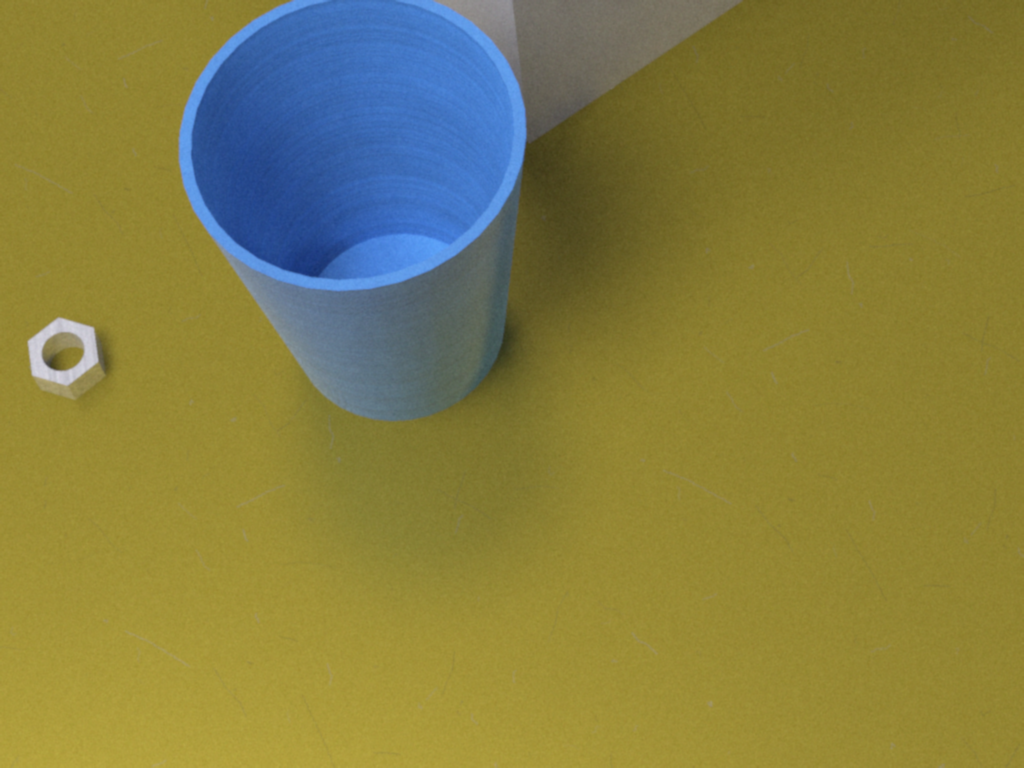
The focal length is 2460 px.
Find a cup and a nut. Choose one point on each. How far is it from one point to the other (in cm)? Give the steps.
Cup: pixel (365, 192), depth ≈ 70.3 cm
Nut: pixel (57, 342), depth ≈ 71.3 cm
Difference across the image ≈ 10.0 cm
Depth difference = 71.3 − 70.3 = 1.0 cm
Straight-line distance = √(difference across the image² + depth difference²) = √(10.0² + 1.0²) = 10.0 cm
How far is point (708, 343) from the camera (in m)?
0.705
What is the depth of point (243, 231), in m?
0.658
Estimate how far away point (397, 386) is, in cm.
67.1
